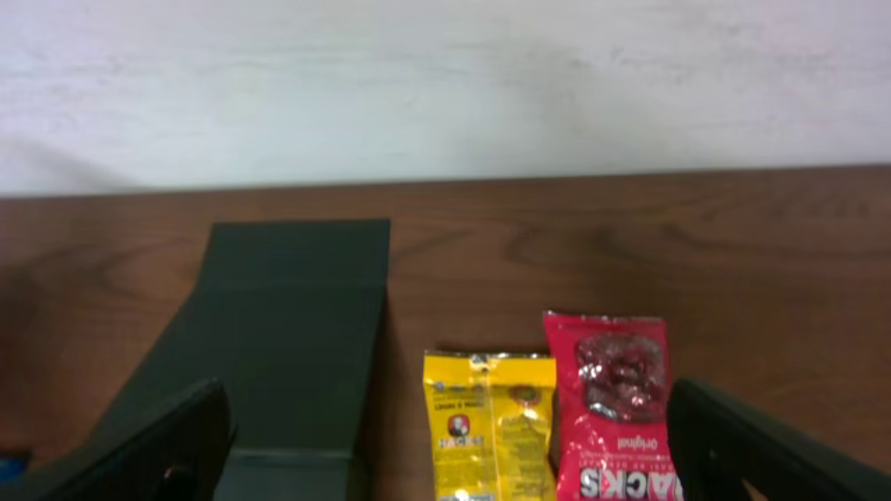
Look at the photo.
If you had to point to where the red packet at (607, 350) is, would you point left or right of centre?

Right

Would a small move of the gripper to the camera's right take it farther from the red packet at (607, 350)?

No

